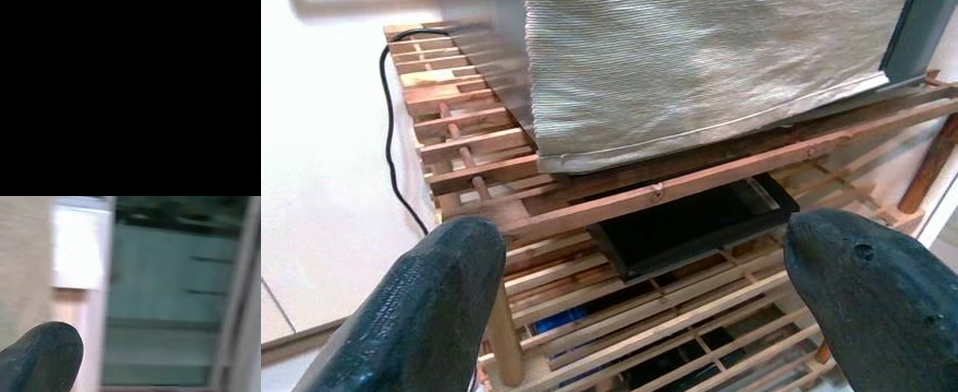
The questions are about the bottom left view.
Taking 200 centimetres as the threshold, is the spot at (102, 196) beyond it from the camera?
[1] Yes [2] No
[2]
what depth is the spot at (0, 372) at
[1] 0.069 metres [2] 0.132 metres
[1]
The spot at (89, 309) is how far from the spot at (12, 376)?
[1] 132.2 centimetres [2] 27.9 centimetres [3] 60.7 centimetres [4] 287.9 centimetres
[3]
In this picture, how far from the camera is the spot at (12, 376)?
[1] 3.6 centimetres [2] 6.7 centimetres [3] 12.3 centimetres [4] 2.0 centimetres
[2]
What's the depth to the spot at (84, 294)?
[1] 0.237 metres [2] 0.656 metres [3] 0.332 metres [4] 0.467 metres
[2]
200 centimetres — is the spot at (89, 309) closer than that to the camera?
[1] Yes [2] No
[1]
